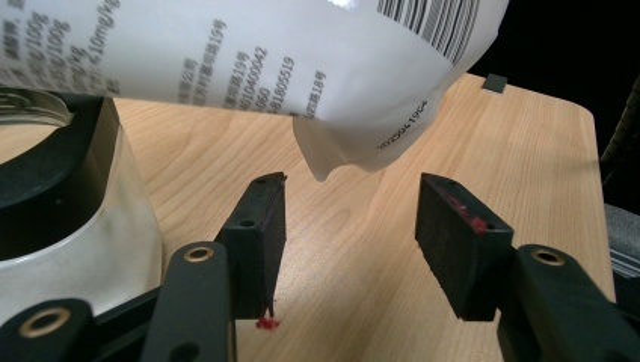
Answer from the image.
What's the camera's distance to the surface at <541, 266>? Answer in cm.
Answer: 6.2 cm.
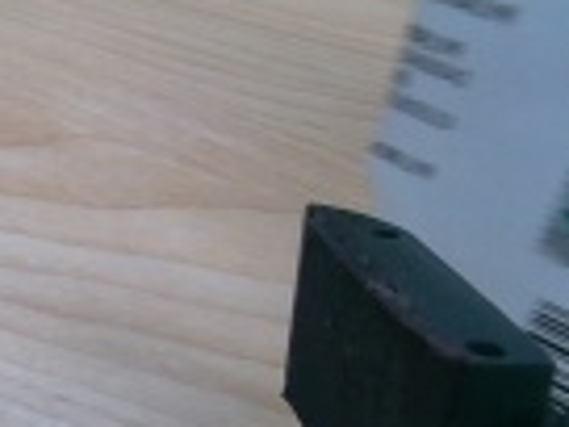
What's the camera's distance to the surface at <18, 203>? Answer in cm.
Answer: 18.5 cm.
